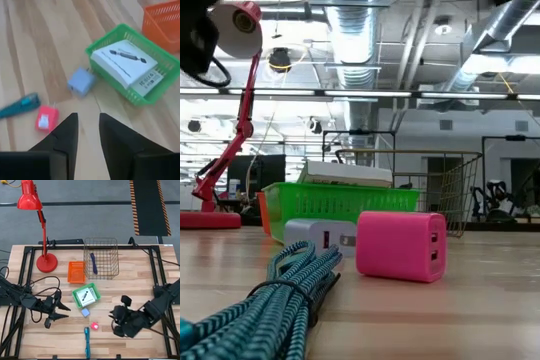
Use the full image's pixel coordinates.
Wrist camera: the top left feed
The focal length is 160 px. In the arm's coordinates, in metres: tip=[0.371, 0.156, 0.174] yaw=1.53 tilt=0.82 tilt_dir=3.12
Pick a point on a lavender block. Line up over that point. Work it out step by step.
Lavender block: pixel (81, 81)
Where the gripper would land: (81, 150)
Gap right in the picture ≈ 0.001 m
Gap up in the picture ≈ 0.122 m
Picture right, in the arm's axes = (cos(yaw), sin(yaw)) = (cos(1.53), sin(1.53)) = (0.041, 0.999)
Picture up, in the arm's axes = (-sin(yaw), cos(yaw)) = (-0.999, 0.041)
Move = gap right * picture right + gap up * picture up = 0.001 * (0.041, 0.999) + 0.122 * (-0.999, 0.041) = (-0.122, 0.006) m
Target = tip + move = (0.371, 0.156) + (-0.122, 0.006) = (0.249, 0.162) m
Distance to move = sqrt((-0.122)^2 + 0.006^2) = 0.122 m
Lined up before the move (within 0.02 m)? 0.122 >= 0.02, so no
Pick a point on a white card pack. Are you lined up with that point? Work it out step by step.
White card pack: pixel (124, 61)
Where the gripper would land: (81, 150)
Gap right in the picture ≈ 0.076 m
Gap up in the picture ≈ 0.140 m
Picture right, in the arm's axes = (cos(yaw), sin(yaw)) = (cos(1.53), sin(1.53)) = (0.041, 0.999)
Picture up, in the arm's axes = (-sin(yaw), cos(yaw)) = (-0.999, 0.041)
Move = gap right * picture right + gap up * picture up = 0.076 * (0.041, 0.999) + 0.140 * (-0.999, 0.041) = (-0.137, 0.082) m
Target = tip + move = (0.371, 0.156) + (-0.137, 0.082) = (0.234, 0.238) m
Distance to move = sqrt((-0.137)^2 + 0.082^2) = 0.160 m
Lined up (within 0.02 m)? 0.160 >= 0.02, so no
